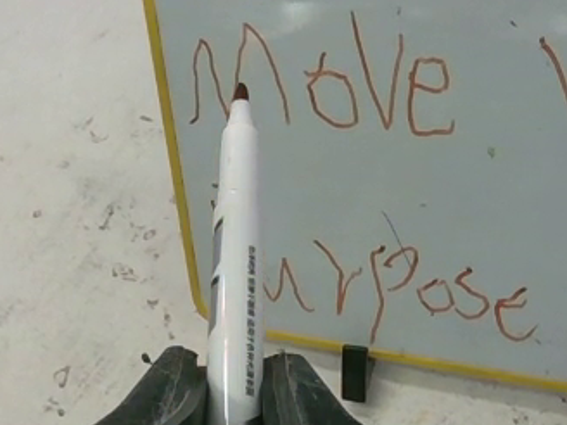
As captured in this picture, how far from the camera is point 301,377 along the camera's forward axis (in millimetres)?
118

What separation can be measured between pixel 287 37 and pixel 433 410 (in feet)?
0.668

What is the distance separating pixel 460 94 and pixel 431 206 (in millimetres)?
54

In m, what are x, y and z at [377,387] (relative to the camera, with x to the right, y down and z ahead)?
(0.051, 0.096, 0.405)

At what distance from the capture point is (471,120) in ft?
1.047

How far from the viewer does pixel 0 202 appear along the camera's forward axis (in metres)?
0.568

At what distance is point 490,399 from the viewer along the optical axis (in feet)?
1.271

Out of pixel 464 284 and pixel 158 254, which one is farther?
pixel 158 254

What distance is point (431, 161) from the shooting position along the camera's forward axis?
1.097ft

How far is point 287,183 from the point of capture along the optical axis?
14.48 inches

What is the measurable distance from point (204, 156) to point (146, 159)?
18.6 cm

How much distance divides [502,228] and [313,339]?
0.402 ft

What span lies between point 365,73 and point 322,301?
0.406 ft

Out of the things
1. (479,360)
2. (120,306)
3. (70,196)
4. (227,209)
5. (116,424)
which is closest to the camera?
(116,424)

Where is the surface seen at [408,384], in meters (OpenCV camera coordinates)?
(0.067, 0.093, 0.403)

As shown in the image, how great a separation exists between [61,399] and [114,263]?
0.327 feet

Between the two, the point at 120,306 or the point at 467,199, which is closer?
the point at 467,199

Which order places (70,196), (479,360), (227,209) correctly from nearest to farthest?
(227,209)
(479,360)
(70,196)

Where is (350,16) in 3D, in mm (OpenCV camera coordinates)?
(27, -81, 320)

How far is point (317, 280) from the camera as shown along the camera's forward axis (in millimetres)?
387

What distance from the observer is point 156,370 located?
4.76 inches

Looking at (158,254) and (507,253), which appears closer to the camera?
(507,253)

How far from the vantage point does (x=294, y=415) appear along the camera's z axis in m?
0.100
